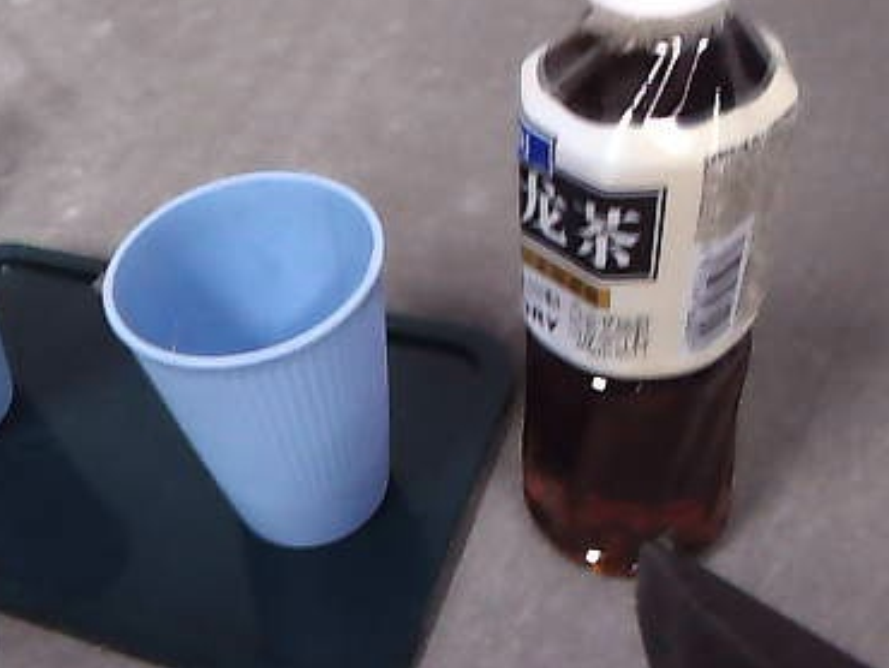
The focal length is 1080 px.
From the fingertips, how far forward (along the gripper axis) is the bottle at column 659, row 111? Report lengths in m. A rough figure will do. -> 0.12 m
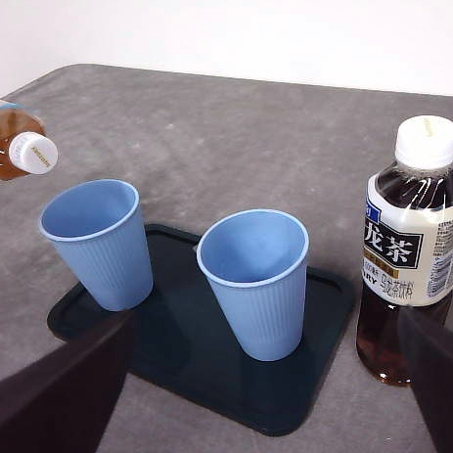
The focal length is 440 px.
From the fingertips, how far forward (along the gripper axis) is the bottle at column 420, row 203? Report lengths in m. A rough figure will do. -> 0.12 m
